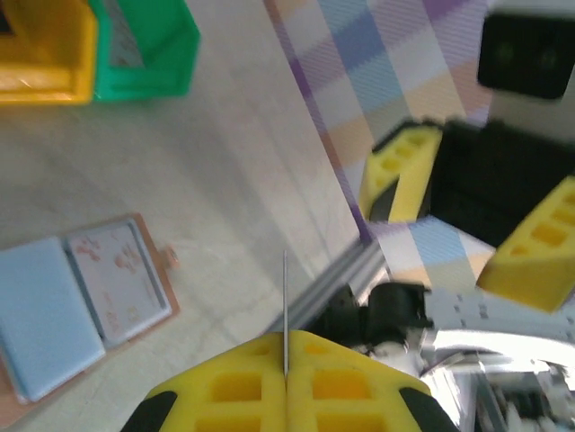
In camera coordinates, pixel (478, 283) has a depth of 14.2 cm.
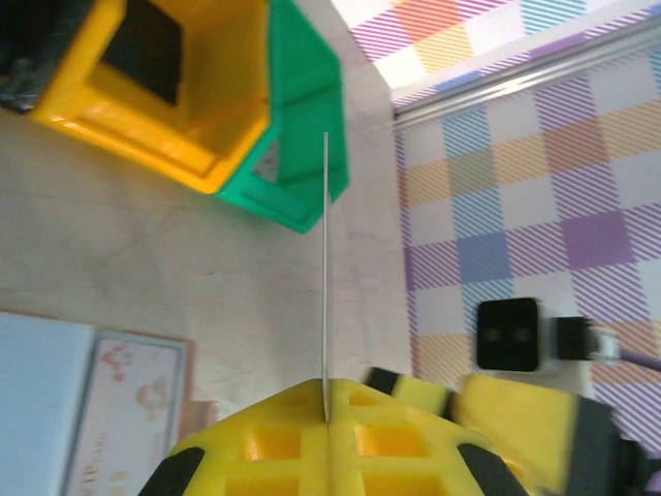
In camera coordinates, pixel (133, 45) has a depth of 28.3 cm.
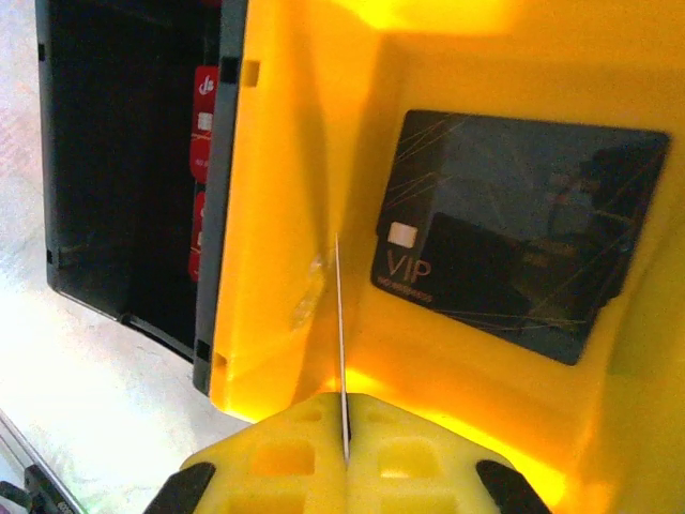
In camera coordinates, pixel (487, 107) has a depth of 15.0 cm.
